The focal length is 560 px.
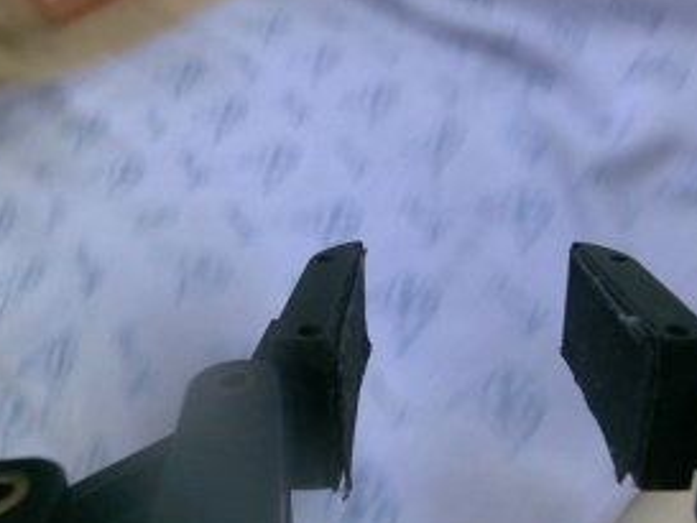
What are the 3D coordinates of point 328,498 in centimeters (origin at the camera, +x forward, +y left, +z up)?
(18.6, 0.6, -7.8)

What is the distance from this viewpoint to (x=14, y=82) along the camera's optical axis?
1.338ft

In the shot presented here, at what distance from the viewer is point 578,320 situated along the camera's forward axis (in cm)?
9.3

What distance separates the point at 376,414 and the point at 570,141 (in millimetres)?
155

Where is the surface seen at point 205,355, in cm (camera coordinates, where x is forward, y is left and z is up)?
(23.2, 5.6, -3.8)

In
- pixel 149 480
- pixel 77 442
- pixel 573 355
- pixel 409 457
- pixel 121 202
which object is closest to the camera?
pixel 149 480

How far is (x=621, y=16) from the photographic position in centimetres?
29.7

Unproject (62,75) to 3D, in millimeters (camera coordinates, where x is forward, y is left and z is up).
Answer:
(398, 191, 127)

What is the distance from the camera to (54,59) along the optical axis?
1.356 ft

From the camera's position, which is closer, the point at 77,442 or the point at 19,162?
the point at 77,442

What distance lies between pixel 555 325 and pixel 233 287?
136 millimetres

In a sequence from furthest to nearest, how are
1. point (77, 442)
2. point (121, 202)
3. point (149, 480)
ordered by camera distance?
point (121, 202)
point (77, 442)
point (149, 480)

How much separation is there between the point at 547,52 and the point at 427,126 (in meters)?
0.085

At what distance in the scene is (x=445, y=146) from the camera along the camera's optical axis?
0.269 metres

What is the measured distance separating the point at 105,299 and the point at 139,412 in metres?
0.063

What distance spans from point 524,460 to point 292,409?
0.419 ft

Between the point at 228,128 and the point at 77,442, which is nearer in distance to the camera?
the point at 77,442

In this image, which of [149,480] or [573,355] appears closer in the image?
[149,480]

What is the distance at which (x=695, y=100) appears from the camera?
24.7 cm

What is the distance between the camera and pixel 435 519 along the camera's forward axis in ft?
0.567

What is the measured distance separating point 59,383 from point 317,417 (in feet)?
0.664

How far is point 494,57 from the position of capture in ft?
0.989

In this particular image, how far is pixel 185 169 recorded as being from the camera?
0.306 metres
